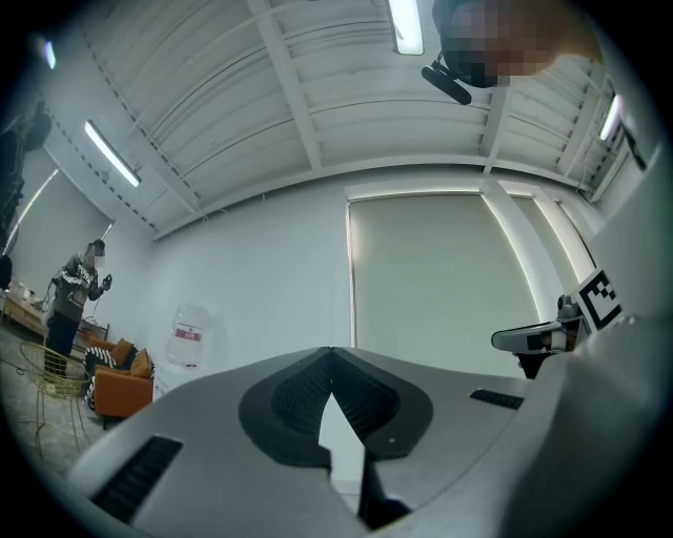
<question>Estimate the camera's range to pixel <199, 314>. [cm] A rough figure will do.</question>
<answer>98 cm.</answer>
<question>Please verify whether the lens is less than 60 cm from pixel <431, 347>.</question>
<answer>Nope.</answer>
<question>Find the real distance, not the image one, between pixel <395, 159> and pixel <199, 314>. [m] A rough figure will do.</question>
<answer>2.22 m.</answer>
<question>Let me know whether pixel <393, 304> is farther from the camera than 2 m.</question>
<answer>Nope.</answer>
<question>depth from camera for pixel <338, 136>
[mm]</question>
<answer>1311 mm.</answer>
